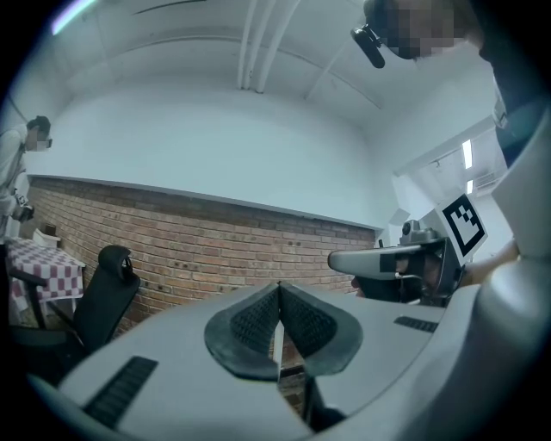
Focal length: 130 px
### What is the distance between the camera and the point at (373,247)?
Estimated at 51.6 in.

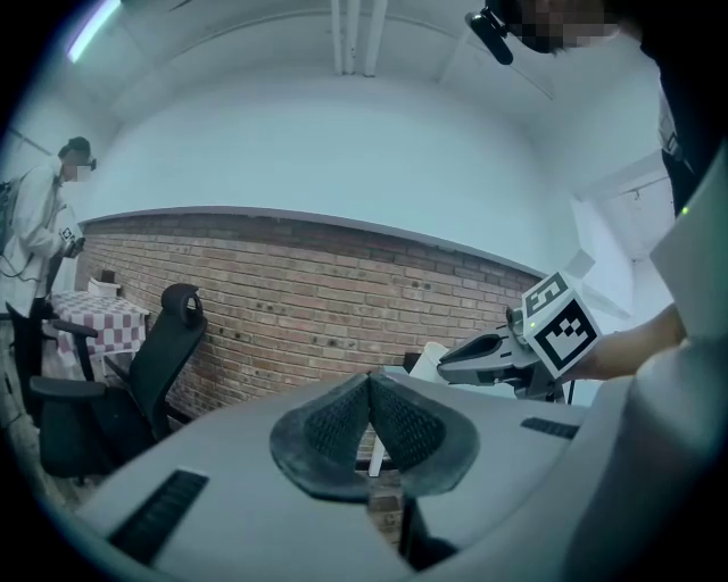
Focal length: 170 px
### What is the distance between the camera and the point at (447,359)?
Estimated at 8.7 in.

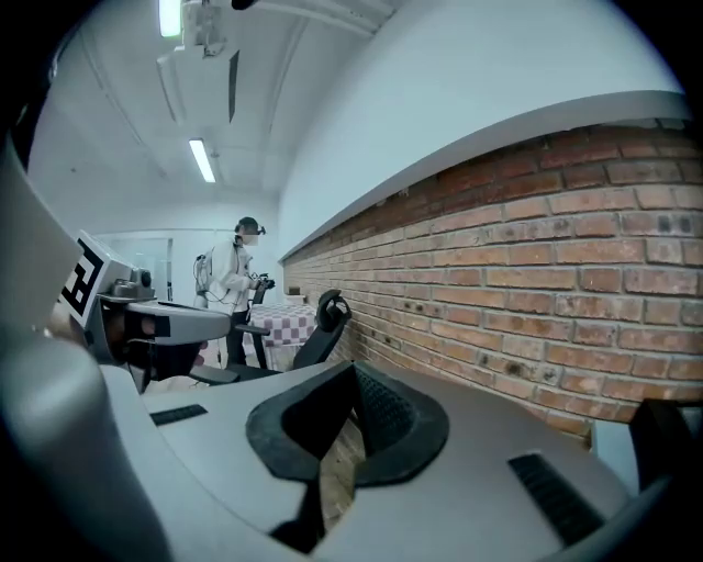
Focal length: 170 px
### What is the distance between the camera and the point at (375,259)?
Estimated at 32.0 in.

